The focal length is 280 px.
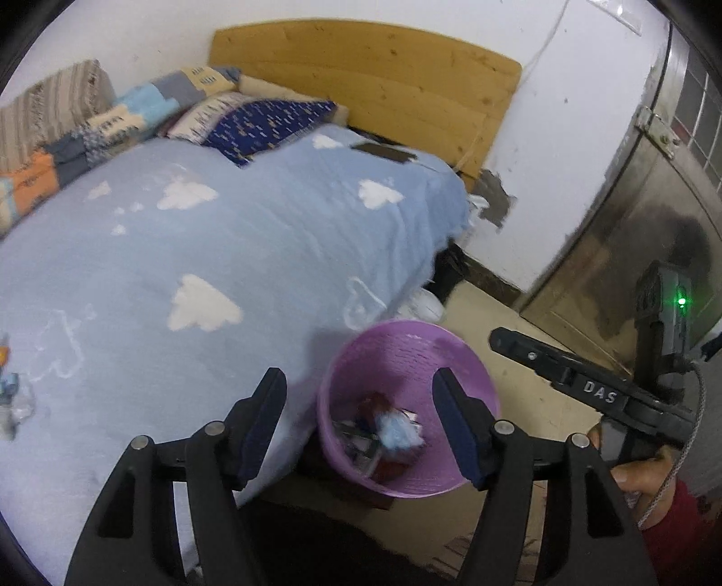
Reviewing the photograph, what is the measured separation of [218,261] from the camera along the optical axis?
340mm

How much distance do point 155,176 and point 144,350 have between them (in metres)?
0.472

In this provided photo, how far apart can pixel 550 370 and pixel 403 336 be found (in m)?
0.220

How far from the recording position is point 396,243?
0.455m

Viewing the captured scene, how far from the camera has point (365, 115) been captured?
28.50 inches

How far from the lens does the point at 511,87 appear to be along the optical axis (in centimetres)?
48.0

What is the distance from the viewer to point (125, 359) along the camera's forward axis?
0.222m

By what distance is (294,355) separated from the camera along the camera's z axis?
29.7 centimetres

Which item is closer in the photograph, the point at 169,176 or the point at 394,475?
the point at 394,475

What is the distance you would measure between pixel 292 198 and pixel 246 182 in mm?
120

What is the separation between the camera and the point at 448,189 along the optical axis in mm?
584

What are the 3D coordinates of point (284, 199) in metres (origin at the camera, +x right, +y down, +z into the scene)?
(-0.133, -0.178, 0.459)

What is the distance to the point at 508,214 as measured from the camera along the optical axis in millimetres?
764

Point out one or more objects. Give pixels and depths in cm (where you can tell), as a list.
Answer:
- bed [203, 252]: 34.6 cm
- wooden headboard [384, 76]: 61.7 cm
- metal door [632, 225]
- purple perforated basket [406, 352]: 38.3 cm
- dark phone [384, 150]: 62.7 cm

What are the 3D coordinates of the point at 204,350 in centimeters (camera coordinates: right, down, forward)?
(-16.7, 5.4, 26.1)

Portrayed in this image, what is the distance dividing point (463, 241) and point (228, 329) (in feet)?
2.534

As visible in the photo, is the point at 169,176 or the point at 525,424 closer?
the point at 169,176

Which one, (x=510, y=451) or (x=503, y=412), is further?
(x=503, y=412)
